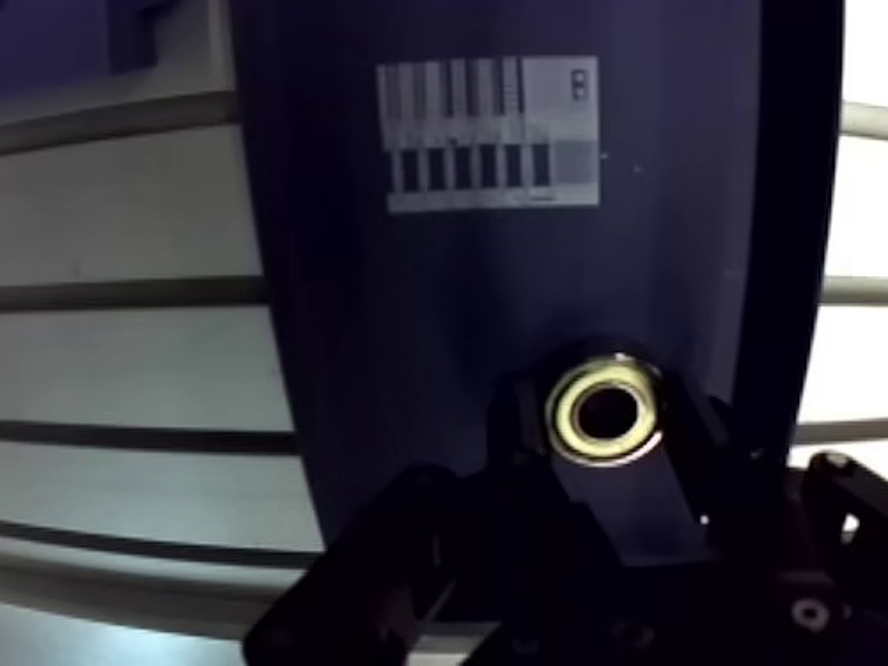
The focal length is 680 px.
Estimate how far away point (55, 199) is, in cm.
16.2
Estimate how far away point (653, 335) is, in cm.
17.5
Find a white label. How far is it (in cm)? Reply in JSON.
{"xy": [486, 131], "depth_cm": 15.1}
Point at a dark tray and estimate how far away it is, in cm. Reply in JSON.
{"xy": [447, 302], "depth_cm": 17.0}
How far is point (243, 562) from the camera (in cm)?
22.3
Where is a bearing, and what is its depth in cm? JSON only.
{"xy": [608, 408], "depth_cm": 18.1}
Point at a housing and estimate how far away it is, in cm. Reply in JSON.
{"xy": [39, 36], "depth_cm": 11.8}
